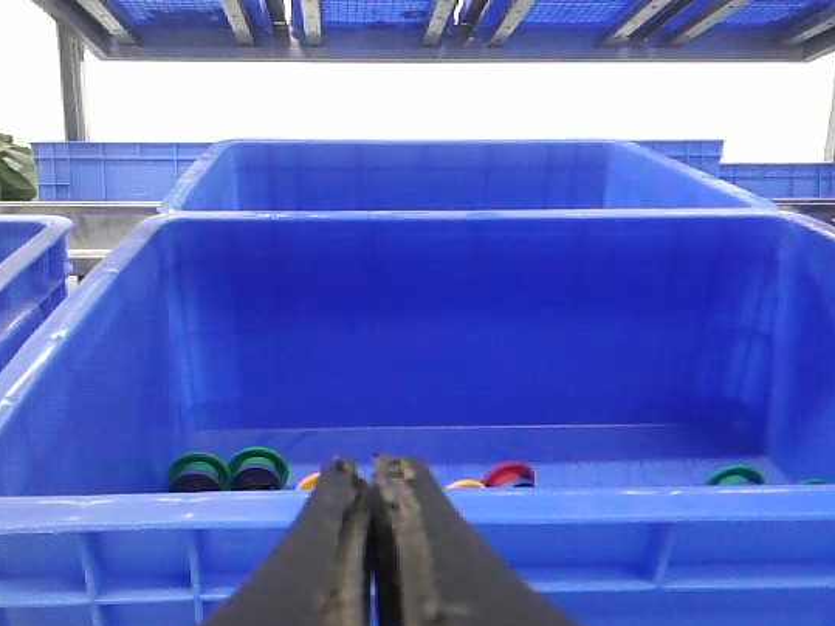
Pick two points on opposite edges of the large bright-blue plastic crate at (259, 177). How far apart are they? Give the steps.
Real size ≈ 43.2 cm
Opposite edges: (183, 175), (707, 175)
Size in pixels = 707 - 183 = 524 px
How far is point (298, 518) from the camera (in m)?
0.099
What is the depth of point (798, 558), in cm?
22.1
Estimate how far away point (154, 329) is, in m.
0.452
